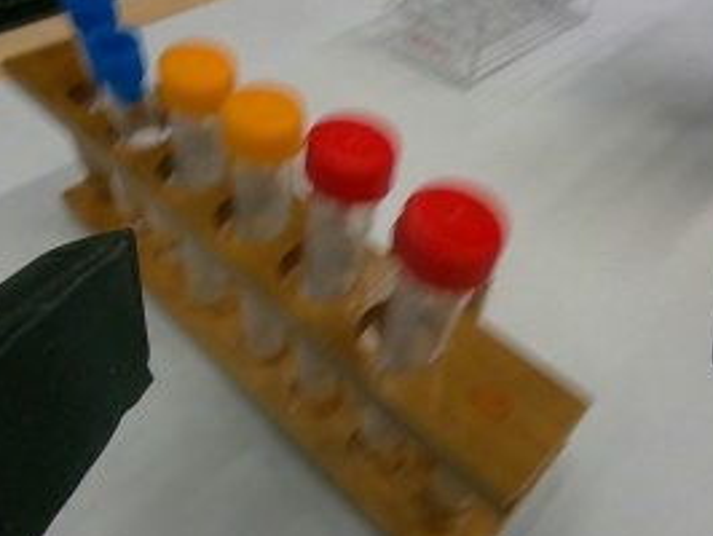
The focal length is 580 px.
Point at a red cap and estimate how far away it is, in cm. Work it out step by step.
Pixel: (448, 239)
Edge pixels: (395, 235), (502, 235)
Size in the image = 502 - 395 = 107 px
Real size ≈ 2.1 cm
Distance from the camera = focal length · real size / size in the image = 580 · 2.1 / 107 = 11.4 cm
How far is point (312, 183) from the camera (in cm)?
12.7
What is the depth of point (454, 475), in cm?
12.9
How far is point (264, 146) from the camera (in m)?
0.142
